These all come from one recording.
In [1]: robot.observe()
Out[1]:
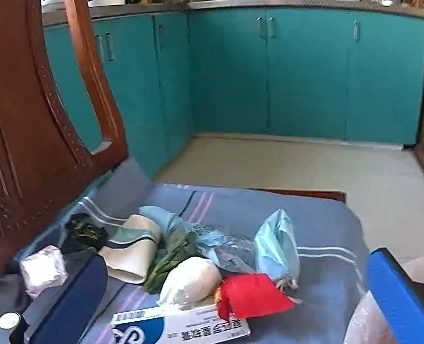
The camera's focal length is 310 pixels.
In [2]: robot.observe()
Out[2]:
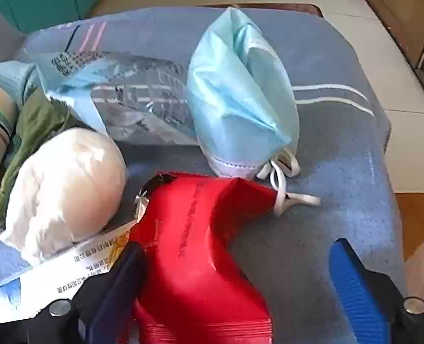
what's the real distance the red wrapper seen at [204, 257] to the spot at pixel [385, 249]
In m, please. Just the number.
0.09
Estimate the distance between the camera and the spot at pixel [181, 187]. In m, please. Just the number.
0.12
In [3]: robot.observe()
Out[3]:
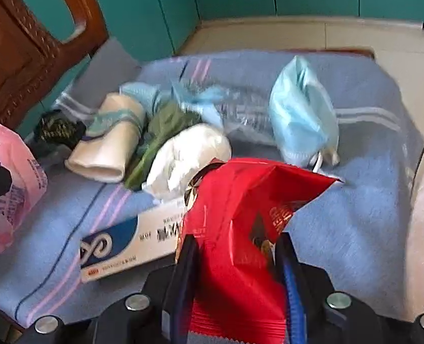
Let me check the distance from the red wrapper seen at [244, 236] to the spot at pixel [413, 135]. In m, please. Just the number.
0.29
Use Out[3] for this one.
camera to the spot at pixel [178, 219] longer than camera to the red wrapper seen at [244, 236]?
Yes.
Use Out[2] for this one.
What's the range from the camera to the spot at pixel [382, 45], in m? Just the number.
0.98
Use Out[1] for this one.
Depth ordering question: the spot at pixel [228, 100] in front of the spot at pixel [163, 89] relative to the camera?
No.
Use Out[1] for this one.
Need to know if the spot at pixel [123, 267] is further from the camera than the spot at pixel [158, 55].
No.
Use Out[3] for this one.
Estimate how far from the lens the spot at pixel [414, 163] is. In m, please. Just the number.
0.28
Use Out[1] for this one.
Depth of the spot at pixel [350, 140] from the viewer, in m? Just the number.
1.59
